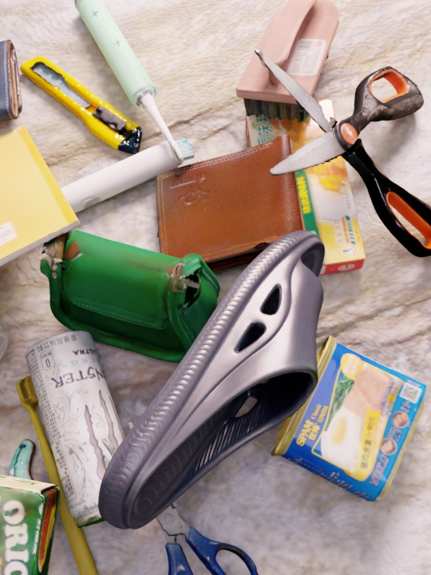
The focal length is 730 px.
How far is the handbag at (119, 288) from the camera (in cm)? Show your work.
Opposite edges: (40, 270), (217, 305)
Physical size across the view ~ 14.2 cm
Apparent size = sqrt((217 - 40)**2 + (305 - 270)**2) = 180 px
Distance = focal length * physical size / apparent size = 730 * 14.2 / 180 = 57.6 cm
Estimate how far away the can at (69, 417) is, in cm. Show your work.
Opposite edges: (44, 339), (101, 520)
Physical size across the view ~ 15.1 cm
Apparent size = sqrt((101 - 44)**2 + (520 - 339)**2) = 190 px
Distance = focal length * physical size / apparent size = 730 * 15.1 / 190 = 58.0 cm
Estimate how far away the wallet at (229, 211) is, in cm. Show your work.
Opposite edges: (158, 236), (297, 191)
Physical size across the view ~ 12.4 cm
Apparent size = sqrt((297 - 158)**2 + (236 - 191)**2) = 146 px
Distance = focal length * physical size / apparent size = 730 * 12.4 / 146 = 62.0 cm
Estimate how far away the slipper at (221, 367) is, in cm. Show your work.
Opposite edges: (321, 241), (119, 528)
Physical size across the view ~ 25.4 cm
Apparent size = sqrt((321 - 119)**2 + (528 - 241)**2) = 351 px
Distance = focal length * physical size / apparent size = 730 * 25.4 / 351 = 52.8 cm
